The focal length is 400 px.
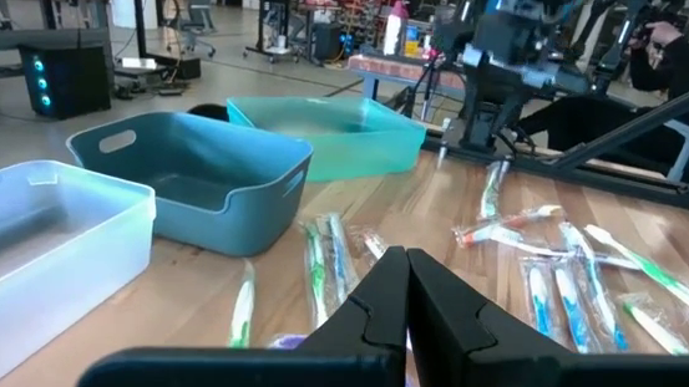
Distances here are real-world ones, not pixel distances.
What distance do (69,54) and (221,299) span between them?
357.6cm

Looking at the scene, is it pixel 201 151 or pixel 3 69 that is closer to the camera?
pixel 201 151

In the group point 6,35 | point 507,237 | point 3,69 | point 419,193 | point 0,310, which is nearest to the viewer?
point 0,310

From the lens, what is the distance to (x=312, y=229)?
43.1 cm

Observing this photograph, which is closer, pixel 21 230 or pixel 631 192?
pixel 21 230

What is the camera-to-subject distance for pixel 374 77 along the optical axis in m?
1.821

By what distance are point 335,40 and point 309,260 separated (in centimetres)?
513.3

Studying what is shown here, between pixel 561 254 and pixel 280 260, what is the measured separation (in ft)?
0.991

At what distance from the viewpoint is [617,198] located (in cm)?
61.7

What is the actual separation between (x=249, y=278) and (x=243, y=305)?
3.6 centimetres

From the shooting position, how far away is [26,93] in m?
3.496

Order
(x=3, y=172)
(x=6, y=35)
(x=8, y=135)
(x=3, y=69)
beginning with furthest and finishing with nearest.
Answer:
(x=3, y=69) → (x=6, y=35) → (x=8, y=135) → (x=3, y=172)

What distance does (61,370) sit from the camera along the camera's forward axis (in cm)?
25.6

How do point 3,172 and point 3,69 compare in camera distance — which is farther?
point 3,69

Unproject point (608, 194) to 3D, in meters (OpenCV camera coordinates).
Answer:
(0.430, 0.002, 0.630)

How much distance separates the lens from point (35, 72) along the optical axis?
303.8 centimetres

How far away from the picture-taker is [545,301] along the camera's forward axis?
360 mm

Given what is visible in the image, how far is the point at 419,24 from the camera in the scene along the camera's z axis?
1870 millimetres

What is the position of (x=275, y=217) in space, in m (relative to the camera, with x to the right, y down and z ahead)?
(-0.064, 0.022, 0.382)

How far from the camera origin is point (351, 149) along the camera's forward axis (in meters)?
0.559

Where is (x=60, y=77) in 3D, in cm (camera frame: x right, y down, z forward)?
(-209.7, -85.6, 309.5)

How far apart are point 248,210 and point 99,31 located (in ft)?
12.762

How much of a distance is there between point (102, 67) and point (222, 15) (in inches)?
102.39
